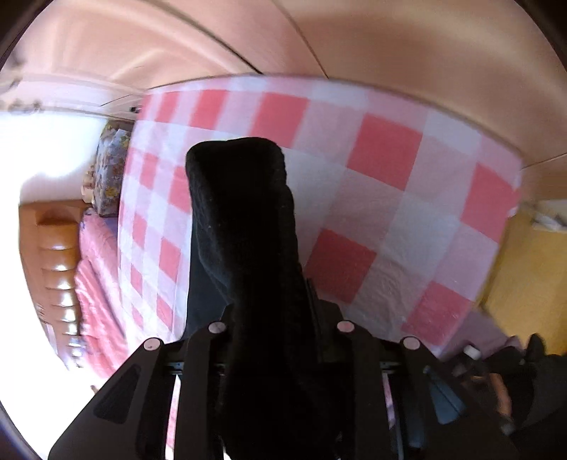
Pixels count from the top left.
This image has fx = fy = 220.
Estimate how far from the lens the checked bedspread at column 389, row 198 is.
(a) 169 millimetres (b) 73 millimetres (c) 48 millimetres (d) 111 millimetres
(a)
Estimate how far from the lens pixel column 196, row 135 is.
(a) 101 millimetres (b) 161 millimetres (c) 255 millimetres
(c)
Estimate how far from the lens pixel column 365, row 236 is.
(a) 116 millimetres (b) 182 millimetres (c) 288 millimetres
(b)
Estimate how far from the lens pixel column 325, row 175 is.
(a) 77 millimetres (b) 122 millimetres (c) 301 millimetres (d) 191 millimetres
(d)
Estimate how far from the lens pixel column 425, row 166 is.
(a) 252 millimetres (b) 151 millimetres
(b)
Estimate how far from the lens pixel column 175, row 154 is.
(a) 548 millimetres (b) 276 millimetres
(b)
